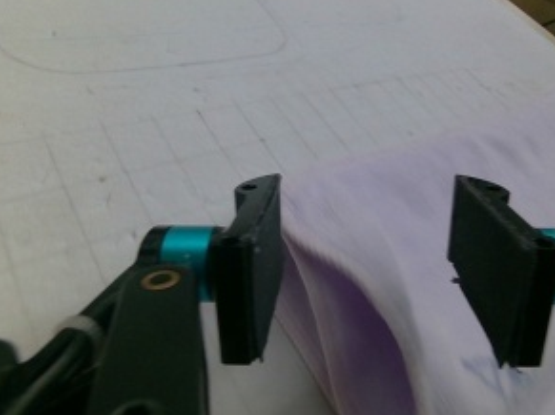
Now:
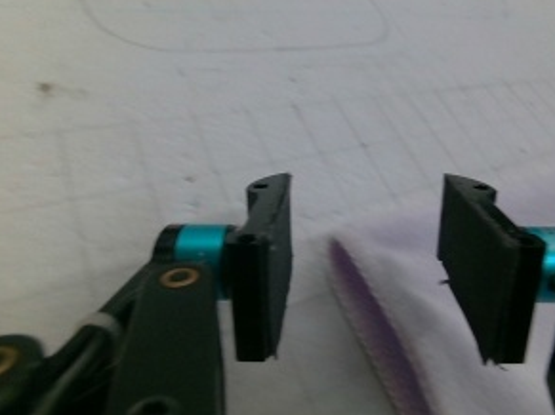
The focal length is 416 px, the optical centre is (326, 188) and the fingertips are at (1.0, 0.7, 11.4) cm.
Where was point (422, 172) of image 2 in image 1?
[316, 158]
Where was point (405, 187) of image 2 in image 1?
[300, 171]
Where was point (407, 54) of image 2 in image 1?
[304, 60]
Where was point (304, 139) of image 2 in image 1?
[207, 139]
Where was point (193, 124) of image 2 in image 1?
[103, 134]
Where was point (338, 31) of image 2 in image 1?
[239, 45]
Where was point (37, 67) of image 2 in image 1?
out of view
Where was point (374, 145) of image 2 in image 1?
[272, 139]
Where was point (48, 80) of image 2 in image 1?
out of view
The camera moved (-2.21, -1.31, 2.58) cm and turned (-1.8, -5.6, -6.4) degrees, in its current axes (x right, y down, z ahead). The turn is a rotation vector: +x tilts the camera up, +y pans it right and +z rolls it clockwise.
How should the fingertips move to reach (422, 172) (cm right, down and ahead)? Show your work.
In image 1: (316, 158)
Lens distortion: small
Corrected for the turn = (316, 158) rotated by (1.8, 5.6, 6.4) degrees = (361, 146)
Shift in x = 361 - 422 = -61 px
Pixels from centre = 361 - 326 = 35 px
Depth = (focal length × move right - pixels from centre × move ahead) / shift = (416 × (-2.21) - 35 × 2.58) / (-61) = (-919.36 - 90.3) / (-61) = -1009.66 / (-61) = 16.6 cm
Right of the camera = (x - centre x) × depth / focal length = (422 - 326) × 16.6 / 416 = 3.8 cm
Down from the camera = (y - centre y) × depth / focal length = (172 - 188) × 16.6 / 416 = -0.6 cm
From the fingertips = (right, down, depth) - fingertips = (3.8, -0.6, 16.6) - (1.0, 0.7, 11.4) = (2.8, -1.3, 5.2) cm
If I closed now, would that point be between the fingertips? no
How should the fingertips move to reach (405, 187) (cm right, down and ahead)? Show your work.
In image 1: (300, 171)
Lens distortion: small
Corrected for the turn = (300, 171) rotated by (1.8, 5.6, 6.4) degrees = (343, 157)
Shift in x = 343 - 405 = -62 px
Pixels from centre = 343 - 326 = 17 px
Depth = (focal length × move right - pixels from centre × move ahead) / shift = (416 × (-2.21) - 17 × 2.58) / (-62) = (-919.36 - 43.86) / (-62) = -963.22 / (-62) = 15.5 cm
Right of the camera = (x - centre x) × depth / focal length = (405 - 326) × 15.5 / 416 = 2.9 cm
Down from the camera = (y - centre y) × depth / focal length = (187 - 188) × 15.5 / 416 = 0.0 cm
From the fingertips = (right, down, depth) - fingertips = (2.9, 0.0, 15.5) - (1.0, 0.7, 11.4) = (1.9, -0.7, 4.1) cm
If I closed now, would that point be between the fingertips? no
